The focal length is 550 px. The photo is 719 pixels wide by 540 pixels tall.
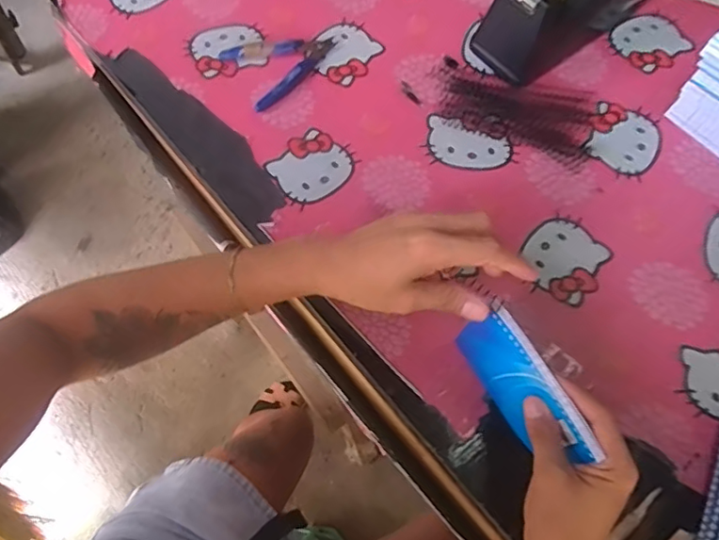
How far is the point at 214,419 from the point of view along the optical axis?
1.306 m

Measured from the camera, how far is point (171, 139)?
0.566 meters

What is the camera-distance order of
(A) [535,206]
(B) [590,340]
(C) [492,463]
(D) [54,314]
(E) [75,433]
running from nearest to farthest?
1. (D) [54,314]
2. (C) [492,463]
3. (B) [590,340]
4. (A) [535,206]
5. (E) [75,433]

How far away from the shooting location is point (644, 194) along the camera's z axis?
59.1 centimetres

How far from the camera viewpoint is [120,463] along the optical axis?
1.241m

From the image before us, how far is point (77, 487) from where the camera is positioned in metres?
1.192

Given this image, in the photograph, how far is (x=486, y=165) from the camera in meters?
0.591

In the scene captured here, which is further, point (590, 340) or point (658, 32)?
point (658, 32)

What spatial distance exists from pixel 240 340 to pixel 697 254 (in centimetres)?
107.0

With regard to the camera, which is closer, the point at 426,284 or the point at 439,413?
the point at 426,284

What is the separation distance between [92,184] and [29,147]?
24.6 cm

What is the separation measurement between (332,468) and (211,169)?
0.935m

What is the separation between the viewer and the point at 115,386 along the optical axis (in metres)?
1.324

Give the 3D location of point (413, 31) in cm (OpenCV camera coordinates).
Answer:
(5.5, -26.2, 66.7)

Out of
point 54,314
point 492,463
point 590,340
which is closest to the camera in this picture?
point 54,314

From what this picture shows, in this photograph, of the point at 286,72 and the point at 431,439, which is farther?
the point at 286,72

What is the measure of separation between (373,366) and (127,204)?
1.308 meters

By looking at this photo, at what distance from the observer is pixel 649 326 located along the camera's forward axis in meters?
0.526

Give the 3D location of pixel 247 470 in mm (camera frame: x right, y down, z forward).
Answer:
(-144, 256, 669)

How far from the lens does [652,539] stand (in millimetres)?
440

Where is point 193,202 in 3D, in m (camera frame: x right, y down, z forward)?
(-0.167, -0.066, 0.544)

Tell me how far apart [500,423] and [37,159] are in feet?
5.374

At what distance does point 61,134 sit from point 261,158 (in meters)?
1.376
